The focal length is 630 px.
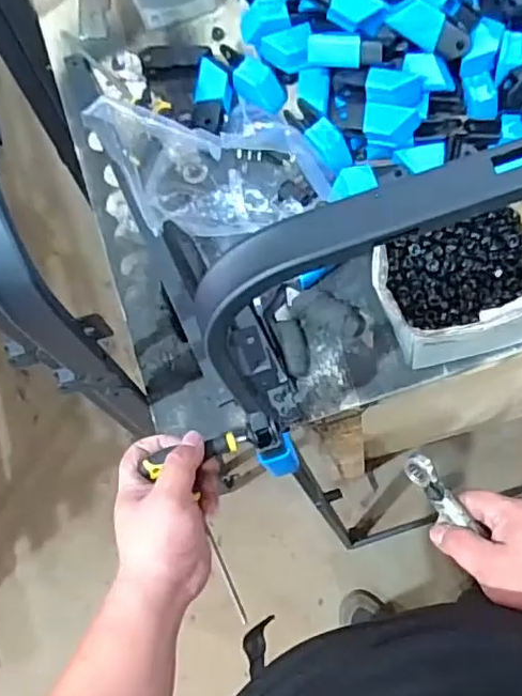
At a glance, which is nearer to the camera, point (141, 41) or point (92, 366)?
point (92, 366)

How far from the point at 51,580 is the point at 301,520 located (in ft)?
1.96

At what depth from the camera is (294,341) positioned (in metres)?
0.66

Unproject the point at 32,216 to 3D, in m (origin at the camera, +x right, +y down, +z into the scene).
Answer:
(-0.552, -0.308, 1.694)

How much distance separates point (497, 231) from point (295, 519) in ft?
2.93

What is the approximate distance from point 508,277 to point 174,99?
17.08 inches

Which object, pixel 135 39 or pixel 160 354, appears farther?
pixel 135 39

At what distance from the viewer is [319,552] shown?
131.3 centimetres

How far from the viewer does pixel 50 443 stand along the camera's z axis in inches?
60.13

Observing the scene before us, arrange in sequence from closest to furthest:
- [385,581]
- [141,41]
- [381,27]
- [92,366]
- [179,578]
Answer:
[179,578] < [92,366] < [381,27] < [141,41] < [385,581]

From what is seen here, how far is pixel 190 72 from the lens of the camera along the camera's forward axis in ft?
2.55

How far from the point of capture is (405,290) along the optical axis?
2.018 feet

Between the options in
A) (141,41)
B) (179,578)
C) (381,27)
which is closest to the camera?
(179,578)

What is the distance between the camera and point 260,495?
4.475 ft

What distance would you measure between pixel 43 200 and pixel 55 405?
53.1 centimetres

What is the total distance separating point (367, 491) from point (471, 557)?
2.958 feet

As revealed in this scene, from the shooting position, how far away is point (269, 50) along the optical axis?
28.76 inches

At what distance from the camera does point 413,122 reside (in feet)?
2.20

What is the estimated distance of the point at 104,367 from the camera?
1.812 ft

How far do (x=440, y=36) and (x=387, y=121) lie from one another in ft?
0.32

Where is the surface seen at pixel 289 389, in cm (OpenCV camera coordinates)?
(3.1, 4.6, 65.1)

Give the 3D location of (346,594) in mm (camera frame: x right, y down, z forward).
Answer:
(182, 532, 1272)

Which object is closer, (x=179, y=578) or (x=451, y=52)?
(x=179, y=578)
